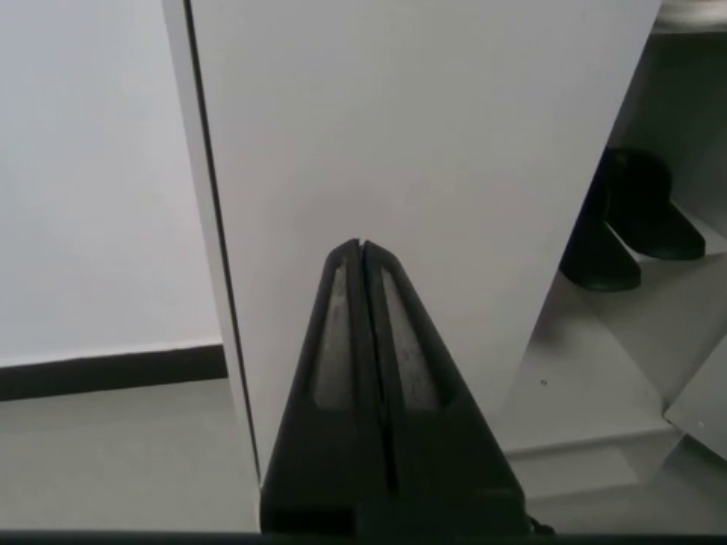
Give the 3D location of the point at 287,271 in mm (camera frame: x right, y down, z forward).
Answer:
(-57, -1, 364)

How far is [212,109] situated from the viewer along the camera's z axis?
0.909 feet

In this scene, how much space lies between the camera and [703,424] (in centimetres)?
64.9

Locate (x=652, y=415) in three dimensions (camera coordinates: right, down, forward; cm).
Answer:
(38.5, 19.3, 69.6)

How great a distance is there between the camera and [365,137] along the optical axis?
1.026 ft

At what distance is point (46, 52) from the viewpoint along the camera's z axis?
518mm

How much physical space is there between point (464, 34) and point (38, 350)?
79.2cm

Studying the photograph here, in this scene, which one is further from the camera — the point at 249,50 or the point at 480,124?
the point at 480,124

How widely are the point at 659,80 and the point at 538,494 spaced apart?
23.55 inches

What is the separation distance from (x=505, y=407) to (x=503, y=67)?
49.7 cm

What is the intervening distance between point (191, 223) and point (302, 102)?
1.447 ft

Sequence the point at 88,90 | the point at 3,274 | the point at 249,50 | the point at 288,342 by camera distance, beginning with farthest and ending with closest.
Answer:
the point at 3,274
the point at 88,90
the point at 288,342
the point at 249,50

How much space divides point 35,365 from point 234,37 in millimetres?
745

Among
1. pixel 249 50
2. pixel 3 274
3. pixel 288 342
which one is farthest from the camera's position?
pixel 3 274

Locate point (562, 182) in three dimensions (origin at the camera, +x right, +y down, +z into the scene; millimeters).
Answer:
(143, -65, 374)

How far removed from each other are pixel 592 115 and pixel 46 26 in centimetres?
54.0

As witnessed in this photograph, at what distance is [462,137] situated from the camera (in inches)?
13.00

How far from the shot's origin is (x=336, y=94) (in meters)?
0.29

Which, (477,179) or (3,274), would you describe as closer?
(477,179)

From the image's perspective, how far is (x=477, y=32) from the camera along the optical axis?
290 millimetres

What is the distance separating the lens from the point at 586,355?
2.515 feet

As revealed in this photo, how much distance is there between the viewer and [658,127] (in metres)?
0.69

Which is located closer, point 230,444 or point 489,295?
point 489,295
